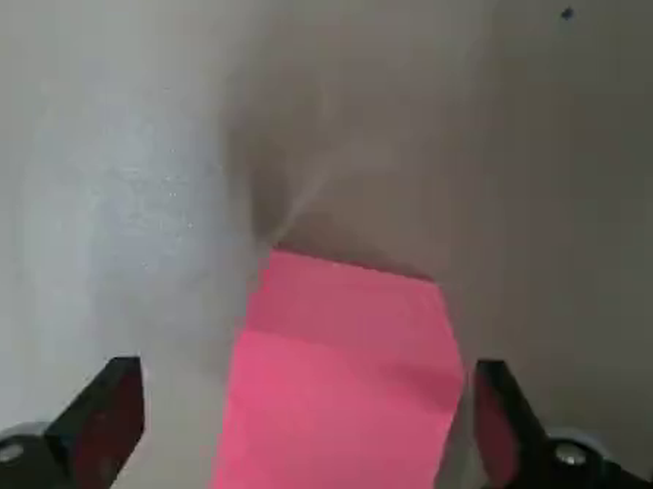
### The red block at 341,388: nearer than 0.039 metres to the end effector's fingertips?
yes

